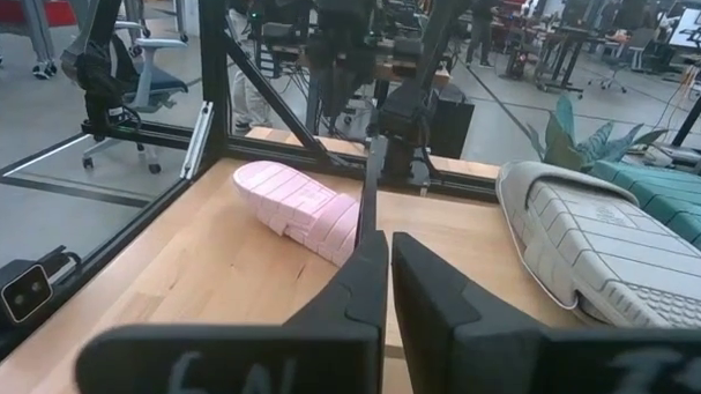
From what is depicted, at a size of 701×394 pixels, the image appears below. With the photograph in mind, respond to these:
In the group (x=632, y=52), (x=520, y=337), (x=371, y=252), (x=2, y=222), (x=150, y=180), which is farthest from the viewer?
(x=632, y=52)

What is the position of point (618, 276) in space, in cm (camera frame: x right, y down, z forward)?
(15.8, 4.7, 21.5)

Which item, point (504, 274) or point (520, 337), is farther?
point (504, 274)

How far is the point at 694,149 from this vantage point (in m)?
3.561

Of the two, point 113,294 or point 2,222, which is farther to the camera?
point 2,222

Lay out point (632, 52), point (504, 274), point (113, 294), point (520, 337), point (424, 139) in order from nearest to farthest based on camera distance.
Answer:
point (520, 337)
point (504, 274)
point (113, 294)
point (424, 139)
point (632, 52)

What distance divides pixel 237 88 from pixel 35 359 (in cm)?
51.1

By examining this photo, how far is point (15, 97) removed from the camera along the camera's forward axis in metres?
3.027

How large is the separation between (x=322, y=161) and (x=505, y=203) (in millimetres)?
413

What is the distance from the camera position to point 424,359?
0.072 metres

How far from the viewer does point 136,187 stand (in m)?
2.123

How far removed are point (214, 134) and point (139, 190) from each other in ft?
5.534

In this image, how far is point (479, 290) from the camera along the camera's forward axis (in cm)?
6.9

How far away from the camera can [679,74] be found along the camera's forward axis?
167.59 inches

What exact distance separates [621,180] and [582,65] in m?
5.387

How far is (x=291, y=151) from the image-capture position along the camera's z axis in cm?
74.6

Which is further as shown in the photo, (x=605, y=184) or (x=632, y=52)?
(x=632, y=52)

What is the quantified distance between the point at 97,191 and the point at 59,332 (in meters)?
2.025

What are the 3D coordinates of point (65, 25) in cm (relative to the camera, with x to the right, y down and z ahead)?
(-290.4, -174.2, 378.4)

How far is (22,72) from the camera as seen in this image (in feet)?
11.712

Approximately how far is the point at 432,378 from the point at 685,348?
42 mm

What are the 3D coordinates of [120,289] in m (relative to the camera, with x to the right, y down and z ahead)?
(-0.261, 0.105, 0.423)

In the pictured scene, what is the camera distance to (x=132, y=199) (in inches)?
79.79
